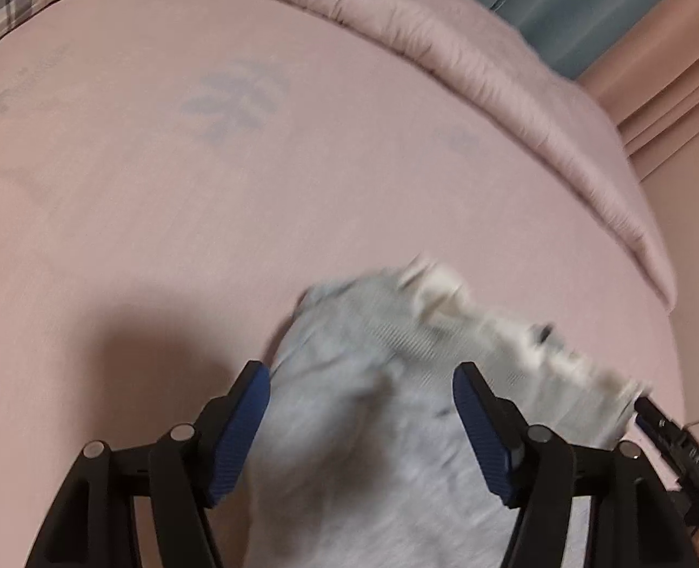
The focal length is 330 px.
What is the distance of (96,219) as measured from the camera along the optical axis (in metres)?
0.16

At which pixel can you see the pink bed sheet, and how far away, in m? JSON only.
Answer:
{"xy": [201, 199], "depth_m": 0.202}

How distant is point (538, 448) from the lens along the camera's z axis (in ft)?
0.21

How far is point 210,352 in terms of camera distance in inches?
6.62

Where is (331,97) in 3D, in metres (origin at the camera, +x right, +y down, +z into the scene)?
(-0.021, -0.194, 0.307)

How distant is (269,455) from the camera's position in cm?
14.0

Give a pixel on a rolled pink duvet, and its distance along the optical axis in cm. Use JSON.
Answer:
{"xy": [472, 53], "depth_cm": 39.8}

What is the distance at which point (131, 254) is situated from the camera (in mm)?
167

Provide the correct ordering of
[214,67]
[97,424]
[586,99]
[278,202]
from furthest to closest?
1. [586,99]
2. [214,67]
3. [278,202]
4. [97,424]

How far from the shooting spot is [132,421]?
0.438 feet

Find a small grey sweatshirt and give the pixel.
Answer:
[374,448]

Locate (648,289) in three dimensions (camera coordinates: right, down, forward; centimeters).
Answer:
(77.0, 1.6, 60.0)

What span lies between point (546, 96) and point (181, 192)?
781 mm

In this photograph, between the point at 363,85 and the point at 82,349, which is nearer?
the point at 82,349

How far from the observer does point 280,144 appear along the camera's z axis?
0.25m

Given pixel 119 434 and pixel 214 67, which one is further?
pixel 214 67

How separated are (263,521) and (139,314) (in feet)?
0.41

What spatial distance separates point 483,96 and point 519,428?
49.1 centimetres

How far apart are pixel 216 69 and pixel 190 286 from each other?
0.748 feet

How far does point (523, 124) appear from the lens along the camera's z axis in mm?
426
